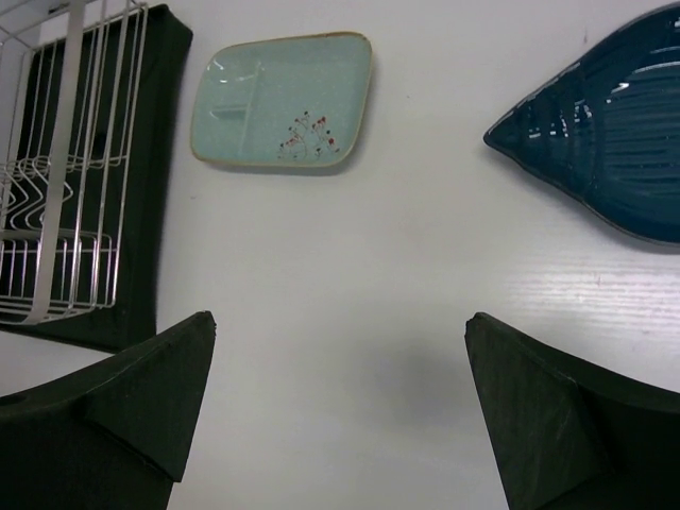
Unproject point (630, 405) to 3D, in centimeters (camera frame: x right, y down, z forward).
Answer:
(4.5, 2.3, 6.6)

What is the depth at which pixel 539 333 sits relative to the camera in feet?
1.023

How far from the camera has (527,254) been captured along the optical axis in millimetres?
323

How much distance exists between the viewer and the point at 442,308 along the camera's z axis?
0.347 meters

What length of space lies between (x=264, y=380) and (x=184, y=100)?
1.188ft

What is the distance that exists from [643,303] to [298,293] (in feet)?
0.929

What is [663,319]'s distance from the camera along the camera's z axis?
0.914 feet

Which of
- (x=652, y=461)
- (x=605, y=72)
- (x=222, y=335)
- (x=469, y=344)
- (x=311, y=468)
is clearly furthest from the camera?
(x=222, y=335)

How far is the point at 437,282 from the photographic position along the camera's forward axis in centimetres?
35.2

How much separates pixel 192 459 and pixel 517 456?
433 millimetres

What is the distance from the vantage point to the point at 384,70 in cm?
40.0

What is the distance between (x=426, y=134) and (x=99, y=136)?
0.395 meters

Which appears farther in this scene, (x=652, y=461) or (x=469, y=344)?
(x=469, y=344)

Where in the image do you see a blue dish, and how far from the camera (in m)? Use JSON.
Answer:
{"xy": [606, 128], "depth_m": 0.289}

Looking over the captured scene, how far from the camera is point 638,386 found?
3.20 inches

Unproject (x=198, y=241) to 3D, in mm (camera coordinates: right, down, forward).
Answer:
(-173, -21, 483)

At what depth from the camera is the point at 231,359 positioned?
44.0 cm

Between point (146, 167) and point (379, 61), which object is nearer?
point (379, 61)
